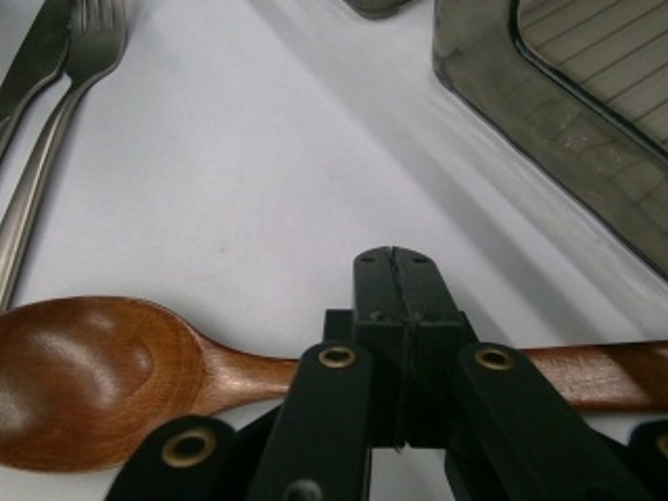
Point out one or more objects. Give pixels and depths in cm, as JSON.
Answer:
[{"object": "wooden spoon", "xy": [49, 380], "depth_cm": 10.7}]

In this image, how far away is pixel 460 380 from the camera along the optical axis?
66mm

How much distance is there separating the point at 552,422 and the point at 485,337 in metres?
0.06

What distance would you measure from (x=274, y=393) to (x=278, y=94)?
0.347 feet

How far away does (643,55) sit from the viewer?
14.6 centimetres

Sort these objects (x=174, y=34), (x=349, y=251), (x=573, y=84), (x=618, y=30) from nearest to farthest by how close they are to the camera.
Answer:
(x=573, y=84), (x=349, y=251), (x=618, y=30), (x=174, y=34)

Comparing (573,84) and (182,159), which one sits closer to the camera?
(573,84)

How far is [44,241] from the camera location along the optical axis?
0.15 m

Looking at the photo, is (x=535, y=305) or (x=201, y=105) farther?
(x=201, y=105)

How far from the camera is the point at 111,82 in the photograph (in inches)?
7.04

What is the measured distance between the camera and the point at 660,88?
13.9 centimetres

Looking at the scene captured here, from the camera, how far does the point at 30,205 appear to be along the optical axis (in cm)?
15.0

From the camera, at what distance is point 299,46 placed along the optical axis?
172mm

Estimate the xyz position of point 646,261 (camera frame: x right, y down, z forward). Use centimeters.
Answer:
(7.9, 0.3, 11.3)

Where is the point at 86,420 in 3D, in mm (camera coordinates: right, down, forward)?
(-57, 39, 105)

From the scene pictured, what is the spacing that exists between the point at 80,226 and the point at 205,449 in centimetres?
11.9

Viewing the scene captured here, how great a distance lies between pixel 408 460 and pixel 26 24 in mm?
237

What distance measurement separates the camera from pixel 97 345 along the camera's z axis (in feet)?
0.36
